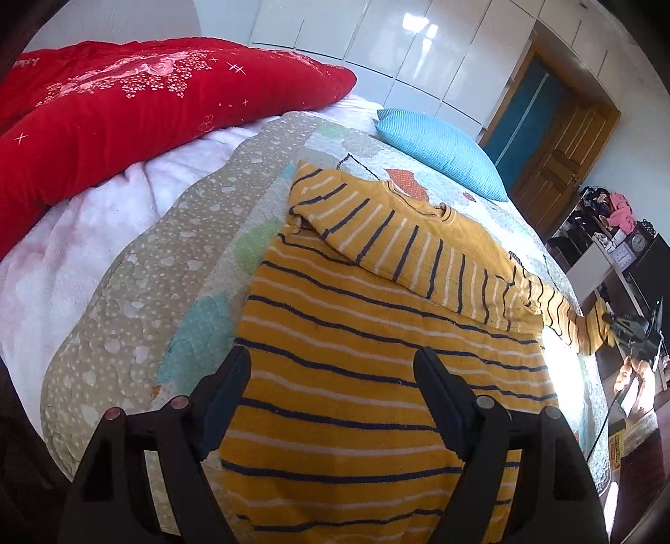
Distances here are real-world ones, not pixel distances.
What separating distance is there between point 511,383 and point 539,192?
10.242ft

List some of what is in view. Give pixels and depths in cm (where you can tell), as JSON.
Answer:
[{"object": "red quilted blanket", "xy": [125, 109]}, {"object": "blue pillow", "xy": [444, 150], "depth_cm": 58.0}, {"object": "patterned quilt", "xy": [139, 288], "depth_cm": 17.4}]

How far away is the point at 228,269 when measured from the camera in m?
0.223

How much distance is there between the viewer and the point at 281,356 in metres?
0.176

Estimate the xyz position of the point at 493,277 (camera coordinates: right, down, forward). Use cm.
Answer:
(24.2, -0.6, 33.1)

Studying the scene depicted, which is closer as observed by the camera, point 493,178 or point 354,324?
point 354,324

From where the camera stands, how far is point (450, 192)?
1.812ft

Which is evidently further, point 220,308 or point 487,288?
point 487,288

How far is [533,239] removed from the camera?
565 mm

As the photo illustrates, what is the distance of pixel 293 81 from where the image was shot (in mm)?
495

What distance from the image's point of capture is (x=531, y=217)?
7.316 feet

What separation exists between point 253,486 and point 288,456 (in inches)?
1.19

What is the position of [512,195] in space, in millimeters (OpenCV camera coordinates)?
(2353, -1111, 2617)

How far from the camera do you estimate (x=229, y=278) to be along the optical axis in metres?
0.217

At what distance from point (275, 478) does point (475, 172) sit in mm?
767

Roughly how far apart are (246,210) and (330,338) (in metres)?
0.181

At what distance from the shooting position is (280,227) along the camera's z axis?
0.284 meters

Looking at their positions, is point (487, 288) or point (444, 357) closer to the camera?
point (444, 357)
